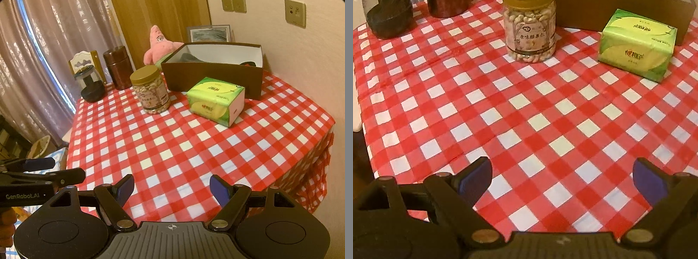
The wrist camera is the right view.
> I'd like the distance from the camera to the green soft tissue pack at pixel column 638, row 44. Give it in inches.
Looks like 17.5 inches.
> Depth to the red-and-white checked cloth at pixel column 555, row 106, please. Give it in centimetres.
Somewhere near 43.2 centimetres.
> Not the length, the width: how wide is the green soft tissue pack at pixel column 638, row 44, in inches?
Something like 5.2 inches.
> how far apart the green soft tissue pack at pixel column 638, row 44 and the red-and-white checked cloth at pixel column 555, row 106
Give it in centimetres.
18.1 centimetres
